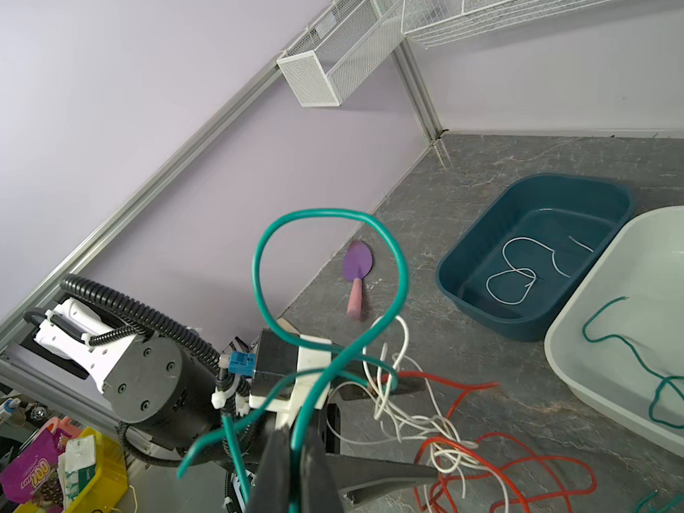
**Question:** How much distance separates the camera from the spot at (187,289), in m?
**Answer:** 0.711 m

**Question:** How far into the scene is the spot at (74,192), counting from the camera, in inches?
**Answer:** 21.6 in

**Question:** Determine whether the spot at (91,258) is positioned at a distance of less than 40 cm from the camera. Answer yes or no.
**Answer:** No

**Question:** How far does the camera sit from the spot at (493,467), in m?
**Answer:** 0.415 m

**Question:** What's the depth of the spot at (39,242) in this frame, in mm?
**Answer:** 535 mm

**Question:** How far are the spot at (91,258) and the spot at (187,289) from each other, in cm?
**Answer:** 19.7 cm

